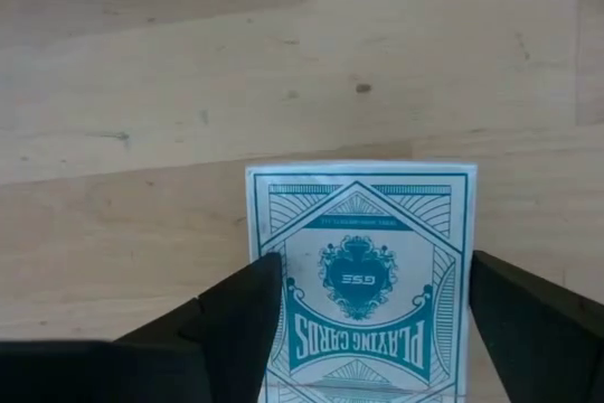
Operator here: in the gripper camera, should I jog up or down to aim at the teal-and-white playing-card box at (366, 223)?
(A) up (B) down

A

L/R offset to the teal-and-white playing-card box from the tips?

left by 0.003 m

